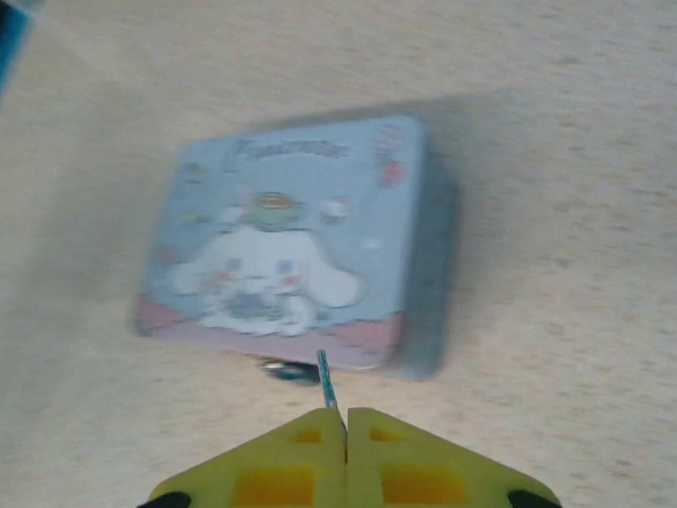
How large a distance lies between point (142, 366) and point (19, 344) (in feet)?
0.561

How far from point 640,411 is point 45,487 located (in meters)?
0.421

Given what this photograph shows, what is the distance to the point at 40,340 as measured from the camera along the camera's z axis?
465 millimetres

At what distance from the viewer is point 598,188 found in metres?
0.278

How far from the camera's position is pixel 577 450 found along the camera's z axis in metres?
0.244

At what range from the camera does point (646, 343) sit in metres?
0.245

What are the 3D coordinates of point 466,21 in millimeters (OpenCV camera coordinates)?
(89, -162, 354)

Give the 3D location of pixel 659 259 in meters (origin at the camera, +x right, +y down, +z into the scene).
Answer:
(0.160, 0.003, 0.253)

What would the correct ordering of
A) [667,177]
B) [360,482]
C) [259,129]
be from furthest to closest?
[259,129], [667,177], [360,482]

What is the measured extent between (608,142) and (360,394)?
201mm

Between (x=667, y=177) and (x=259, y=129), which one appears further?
(x=259, y=129)

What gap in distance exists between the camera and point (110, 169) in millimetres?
498

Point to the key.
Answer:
[327,382]

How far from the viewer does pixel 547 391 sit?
259mm

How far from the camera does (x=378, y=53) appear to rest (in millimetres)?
383

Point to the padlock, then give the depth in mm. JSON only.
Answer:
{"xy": [287, 373], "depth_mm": 299}

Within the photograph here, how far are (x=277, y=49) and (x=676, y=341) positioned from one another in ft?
1.190

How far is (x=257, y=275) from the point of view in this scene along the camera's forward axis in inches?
10.75

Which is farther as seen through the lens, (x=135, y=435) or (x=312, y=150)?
(x=135, y=435)
